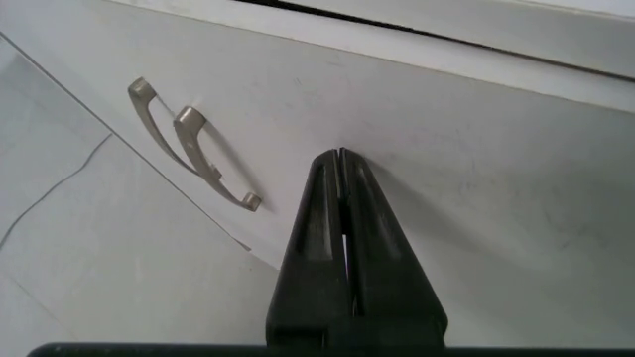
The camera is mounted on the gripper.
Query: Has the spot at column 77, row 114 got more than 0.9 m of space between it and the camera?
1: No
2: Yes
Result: 2
